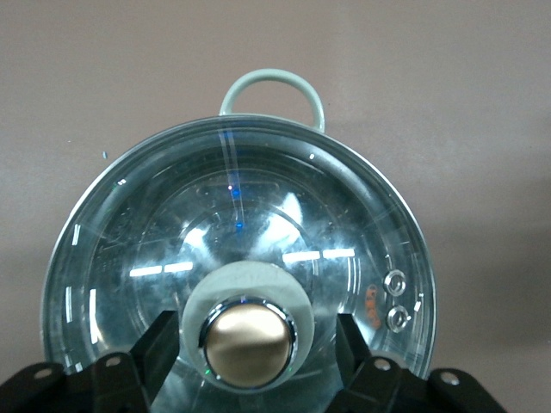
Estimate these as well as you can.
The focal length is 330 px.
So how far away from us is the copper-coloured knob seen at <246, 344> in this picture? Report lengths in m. 0.148
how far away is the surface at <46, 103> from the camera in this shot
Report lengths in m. 0.322
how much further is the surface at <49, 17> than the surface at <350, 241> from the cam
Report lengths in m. 0.058
